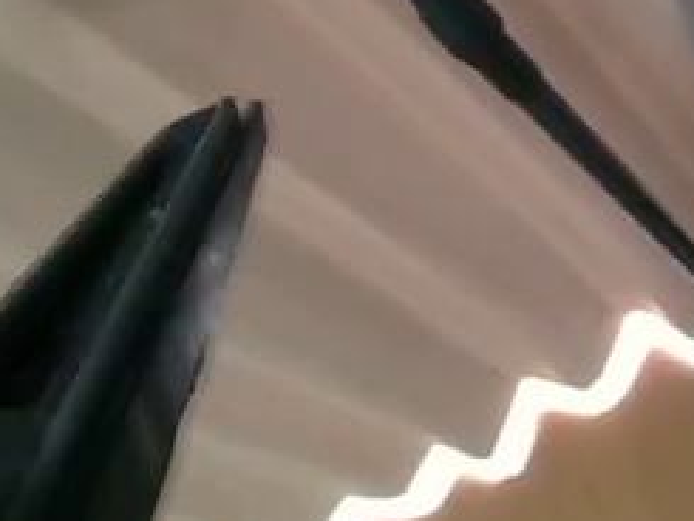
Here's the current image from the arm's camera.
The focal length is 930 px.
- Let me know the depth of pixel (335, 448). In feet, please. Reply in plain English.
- In this image, the depth of pixel (335, 448) is roughly 4.2 feet.
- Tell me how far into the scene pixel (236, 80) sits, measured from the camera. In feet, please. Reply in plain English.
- Pixel (236, 80) appears at a camera distance of 2.6 feet.
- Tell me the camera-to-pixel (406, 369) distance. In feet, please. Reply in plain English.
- The camera is separated from pixel (406, 369) by 3.9 feet.
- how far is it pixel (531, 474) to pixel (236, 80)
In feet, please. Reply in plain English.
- The distance of pixel (531, 474) from pixel (236, 80) is about 2.5 feet.
